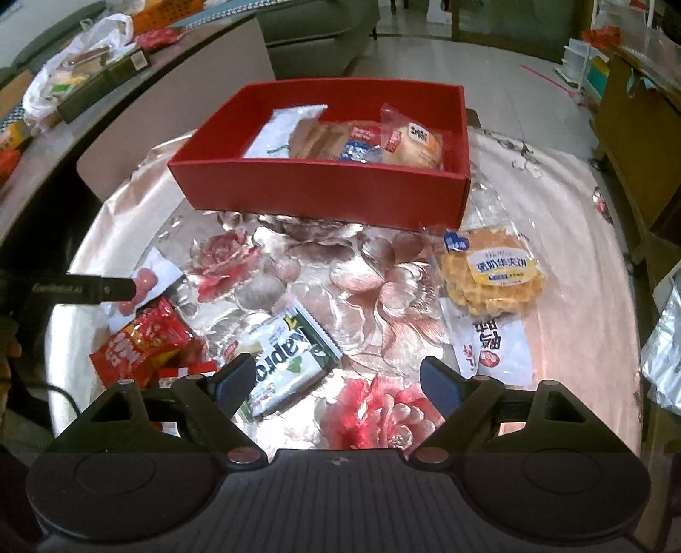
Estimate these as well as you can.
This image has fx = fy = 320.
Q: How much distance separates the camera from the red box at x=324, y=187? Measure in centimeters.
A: 25.6 cm
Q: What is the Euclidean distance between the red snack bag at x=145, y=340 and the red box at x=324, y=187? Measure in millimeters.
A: 196 mm
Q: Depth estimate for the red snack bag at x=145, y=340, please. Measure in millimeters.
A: 223 mm
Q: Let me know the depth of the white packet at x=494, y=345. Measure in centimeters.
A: 19.8 cm
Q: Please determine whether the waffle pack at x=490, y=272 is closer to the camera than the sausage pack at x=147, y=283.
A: Yes
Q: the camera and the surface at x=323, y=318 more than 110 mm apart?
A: Yes
